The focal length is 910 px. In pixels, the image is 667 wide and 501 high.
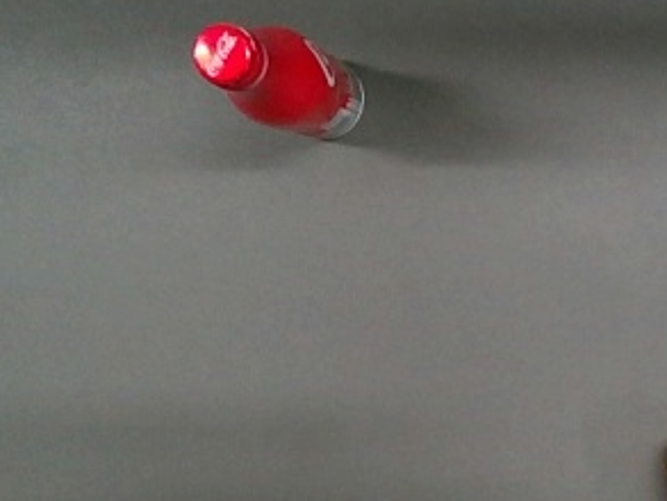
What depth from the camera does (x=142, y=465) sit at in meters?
0.661

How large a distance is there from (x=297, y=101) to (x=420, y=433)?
0.852ft

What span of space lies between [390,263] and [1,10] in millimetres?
305

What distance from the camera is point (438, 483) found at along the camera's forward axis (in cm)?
62.1

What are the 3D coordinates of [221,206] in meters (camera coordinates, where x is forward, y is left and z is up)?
(0.631, 0.073, 0.030)

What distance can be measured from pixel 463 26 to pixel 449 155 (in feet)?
0.281

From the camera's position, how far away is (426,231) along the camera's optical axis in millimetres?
607

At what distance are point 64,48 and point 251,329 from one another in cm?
22.2

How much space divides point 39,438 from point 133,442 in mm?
64

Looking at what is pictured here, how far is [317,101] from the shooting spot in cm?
49.7

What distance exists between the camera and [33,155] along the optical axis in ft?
2.154

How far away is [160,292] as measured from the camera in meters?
0.645

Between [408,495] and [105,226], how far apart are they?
0.275 meters

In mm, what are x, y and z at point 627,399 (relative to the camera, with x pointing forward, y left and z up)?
(589, -197, -102)

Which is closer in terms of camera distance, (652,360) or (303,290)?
(652,360)

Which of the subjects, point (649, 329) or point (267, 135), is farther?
point (267, 135)

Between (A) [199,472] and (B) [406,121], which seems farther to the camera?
(A) [199,472]

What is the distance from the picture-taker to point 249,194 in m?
0.627

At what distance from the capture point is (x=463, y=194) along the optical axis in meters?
0.599

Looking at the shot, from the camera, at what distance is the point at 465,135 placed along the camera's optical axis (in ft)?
1.955

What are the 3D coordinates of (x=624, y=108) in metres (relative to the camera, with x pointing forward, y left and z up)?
(0.574, -0.190, 0.095)
